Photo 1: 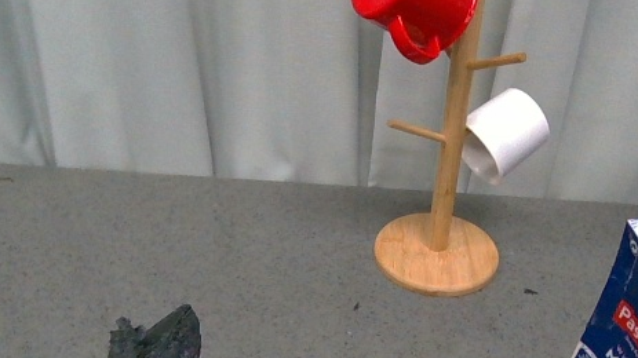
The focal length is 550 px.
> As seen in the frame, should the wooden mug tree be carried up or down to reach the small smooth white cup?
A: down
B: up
B
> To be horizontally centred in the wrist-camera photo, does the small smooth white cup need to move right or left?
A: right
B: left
B
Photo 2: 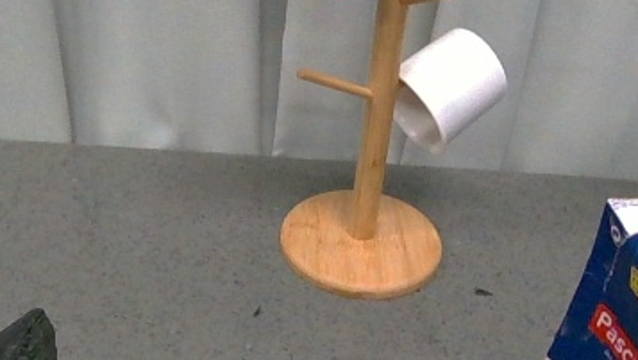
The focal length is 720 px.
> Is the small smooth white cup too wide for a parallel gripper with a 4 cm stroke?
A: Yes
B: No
A
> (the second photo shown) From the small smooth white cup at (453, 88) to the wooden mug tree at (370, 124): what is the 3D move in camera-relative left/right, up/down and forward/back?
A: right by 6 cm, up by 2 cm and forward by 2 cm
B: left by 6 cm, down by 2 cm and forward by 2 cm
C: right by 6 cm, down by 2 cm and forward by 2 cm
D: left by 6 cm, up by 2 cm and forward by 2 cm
B
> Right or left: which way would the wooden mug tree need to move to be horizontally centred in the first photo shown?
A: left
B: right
A
